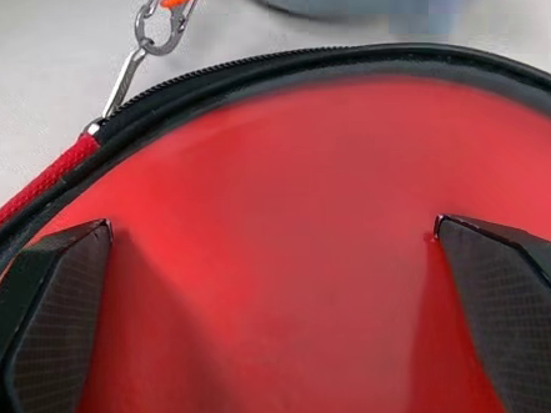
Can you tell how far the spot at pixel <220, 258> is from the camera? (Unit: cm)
10.1 centimetres
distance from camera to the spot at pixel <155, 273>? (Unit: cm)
9.9 centimetres
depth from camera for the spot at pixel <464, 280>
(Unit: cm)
9.8 centimetres
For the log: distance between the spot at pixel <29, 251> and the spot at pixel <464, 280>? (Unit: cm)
7.9 centimetres
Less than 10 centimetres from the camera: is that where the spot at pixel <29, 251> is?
yes
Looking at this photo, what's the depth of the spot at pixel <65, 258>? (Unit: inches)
3.0 inches
